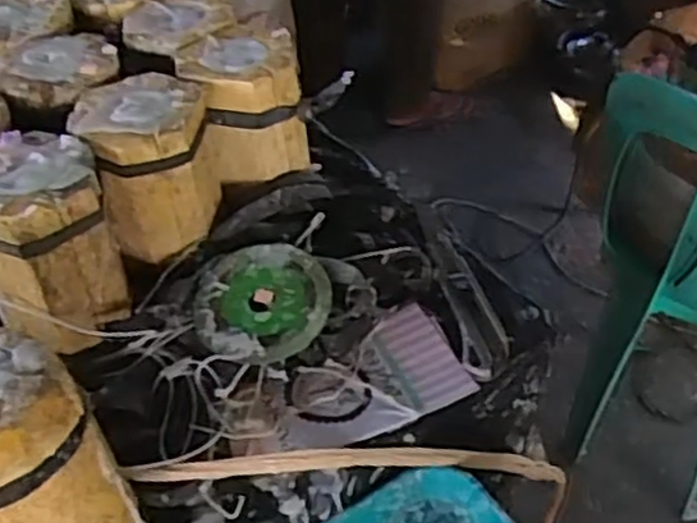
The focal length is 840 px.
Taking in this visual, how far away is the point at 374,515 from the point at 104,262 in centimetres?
24.2

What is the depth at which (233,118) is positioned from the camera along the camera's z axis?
62.6cm

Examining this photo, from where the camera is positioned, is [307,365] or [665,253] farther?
[665,253]

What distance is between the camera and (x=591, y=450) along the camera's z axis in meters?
1.357

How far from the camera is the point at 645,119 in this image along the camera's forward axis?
926 mm

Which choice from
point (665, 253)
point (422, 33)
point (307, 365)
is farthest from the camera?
point (422, 33)

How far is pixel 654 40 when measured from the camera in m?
1.161

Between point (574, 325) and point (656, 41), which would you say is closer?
point (656, 41)

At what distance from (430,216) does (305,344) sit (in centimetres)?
19.4

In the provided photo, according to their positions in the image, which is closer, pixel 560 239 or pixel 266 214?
pixel 266 214

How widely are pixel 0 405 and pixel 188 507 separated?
0.172m

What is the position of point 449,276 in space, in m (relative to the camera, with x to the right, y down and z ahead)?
(0.078, 0.012, 0.640)

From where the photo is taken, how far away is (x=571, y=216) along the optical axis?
1635mm

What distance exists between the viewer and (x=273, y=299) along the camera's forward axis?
23.09 inches

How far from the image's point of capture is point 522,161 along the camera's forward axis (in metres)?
1.851

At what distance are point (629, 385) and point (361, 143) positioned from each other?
79.6cm

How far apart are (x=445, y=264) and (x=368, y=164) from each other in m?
0.162

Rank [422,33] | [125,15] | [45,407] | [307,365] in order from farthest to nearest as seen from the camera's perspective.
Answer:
1. [422,33]
2. [125,15]
3. [307,365]
4. [45,407]

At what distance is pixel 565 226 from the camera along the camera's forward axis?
1.631 m

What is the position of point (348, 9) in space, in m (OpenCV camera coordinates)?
(0.000, -0.568, 1.879)

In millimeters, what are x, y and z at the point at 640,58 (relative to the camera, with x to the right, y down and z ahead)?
(425, -297, 1191)

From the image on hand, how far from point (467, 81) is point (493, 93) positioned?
0.073 m

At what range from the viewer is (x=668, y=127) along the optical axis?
2.992ft
